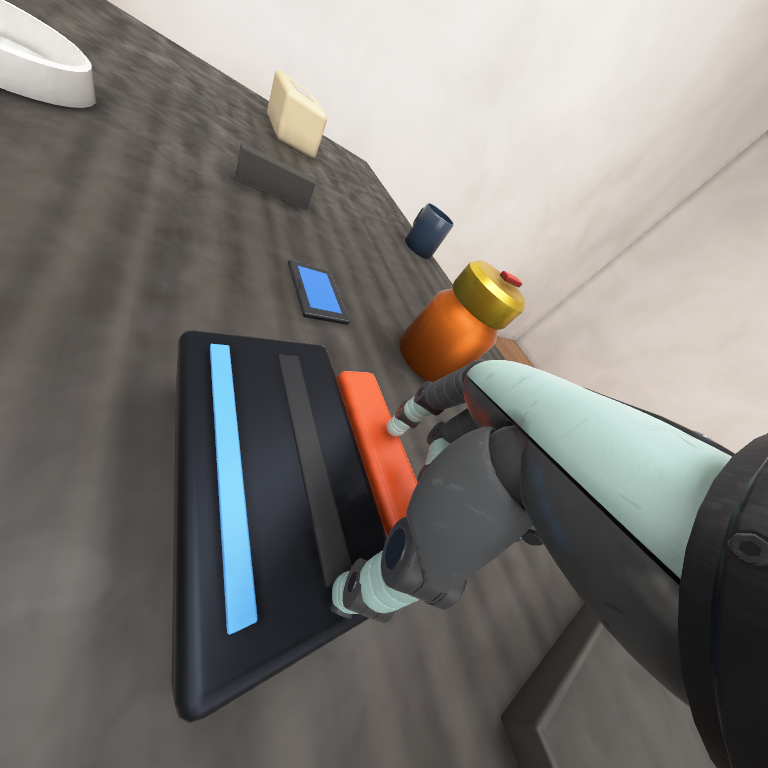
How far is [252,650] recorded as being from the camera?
0.340 ft

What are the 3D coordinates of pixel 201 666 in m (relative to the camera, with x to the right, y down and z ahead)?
(-0.063, 0.098, 0.095)

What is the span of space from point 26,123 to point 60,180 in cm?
9.7

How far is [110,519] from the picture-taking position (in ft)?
0.503

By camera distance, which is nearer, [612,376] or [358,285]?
[358,285]

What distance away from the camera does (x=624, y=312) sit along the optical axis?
242.0 cm

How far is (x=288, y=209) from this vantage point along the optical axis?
48.6 centimetres

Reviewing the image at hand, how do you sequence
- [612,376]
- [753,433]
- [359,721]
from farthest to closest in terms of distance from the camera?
1. [612,376]
2. [753,433]
3. [359,721]

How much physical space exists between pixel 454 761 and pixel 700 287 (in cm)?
316.6

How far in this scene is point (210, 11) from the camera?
774mm

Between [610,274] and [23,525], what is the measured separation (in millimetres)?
3426

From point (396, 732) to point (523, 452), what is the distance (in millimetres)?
215

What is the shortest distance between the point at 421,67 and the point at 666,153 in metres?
1.797

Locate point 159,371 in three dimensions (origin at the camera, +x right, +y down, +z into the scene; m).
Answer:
(-0.174, -0.010, 0.213)

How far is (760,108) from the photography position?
1687mm

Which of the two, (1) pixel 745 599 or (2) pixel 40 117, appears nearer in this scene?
(1) pixel 745 599

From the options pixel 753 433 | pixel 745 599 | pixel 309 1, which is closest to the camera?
pixel 745 599

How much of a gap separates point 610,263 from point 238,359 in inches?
131.90

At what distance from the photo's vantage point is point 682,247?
215.3 centimetres

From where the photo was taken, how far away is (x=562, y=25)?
1055 millimetres

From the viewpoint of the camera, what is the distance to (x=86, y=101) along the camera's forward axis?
351mm

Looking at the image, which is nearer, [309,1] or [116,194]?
[116,194]

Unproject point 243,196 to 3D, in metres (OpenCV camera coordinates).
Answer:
(-0.220, -0.294, 0.432)
